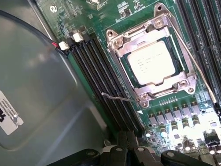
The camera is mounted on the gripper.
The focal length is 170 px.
> The white paper sticker at (x=1, y=111) and the dull silver square cpu at (x=152, y=63): which of them is farther from the lens?
The dull silver square cpu
> Pixel (x=190, y=103) — depth?
About 7.8in
> depth check: pixel (x=173, y=55) beyond pixel (x=109, y=140)? Write 1 for yes and 0 for no.
0
> distance camera pixel (x=210, y=93)
About 7.3in
> distance camera pixel (x=191, y=88)
About 7.6in
> Work out how far pixel (x=128, y=134) is from the camera's viewpoint.
About 5.6in
> Depth of pixel (x=28, y=128) from the viewer?
About 5.5in
